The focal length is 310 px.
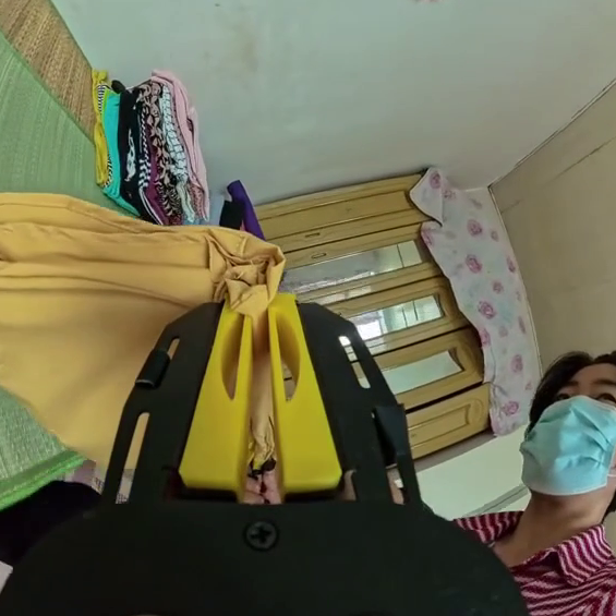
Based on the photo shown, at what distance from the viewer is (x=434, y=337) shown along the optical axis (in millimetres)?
2485

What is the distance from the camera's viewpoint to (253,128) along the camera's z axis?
5.051 ft

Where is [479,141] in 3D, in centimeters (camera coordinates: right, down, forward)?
(156.5, -144.2, 227.5)

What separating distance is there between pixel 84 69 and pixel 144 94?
276mm

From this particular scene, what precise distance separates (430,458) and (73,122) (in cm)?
308.1

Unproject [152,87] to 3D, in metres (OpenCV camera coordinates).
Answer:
(-0.525, -0.787, 0.819)

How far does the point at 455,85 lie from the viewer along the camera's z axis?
1529 mm

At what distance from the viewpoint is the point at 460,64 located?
134.2 centimetres

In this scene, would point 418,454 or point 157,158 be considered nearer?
point 157,158

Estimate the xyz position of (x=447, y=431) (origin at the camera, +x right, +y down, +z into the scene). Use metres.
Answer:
(1.206, 1.030, 2.365)

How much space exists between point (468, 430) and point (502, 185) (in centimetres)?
274.6

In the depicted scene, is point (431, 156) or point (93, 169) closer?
point (93, 169)

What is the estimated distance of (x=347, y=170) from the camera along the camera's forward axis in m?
2.35

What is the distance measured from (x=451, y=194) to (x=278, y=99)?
1961mm

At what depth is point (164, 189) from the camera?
89.6cm

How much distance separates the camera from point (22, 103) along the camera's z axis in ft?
1.34

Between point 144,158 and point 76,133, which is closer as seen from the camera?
point 76,133

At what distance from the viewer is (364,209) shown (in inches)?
98.74

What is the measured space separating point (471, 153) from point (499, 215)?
1152mm

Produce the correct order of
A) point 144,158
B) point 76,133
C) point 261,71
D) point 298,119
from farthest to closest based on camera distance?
point 298,119, point 261,71, point 144,158, point 76,133

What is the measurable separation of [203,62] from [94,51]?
0.46 meters

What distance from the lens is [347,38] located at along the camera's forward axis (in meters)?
1.08

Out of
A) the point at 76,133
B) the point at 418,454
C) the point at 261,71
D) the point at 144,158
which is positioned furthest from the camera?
the point at 418,454
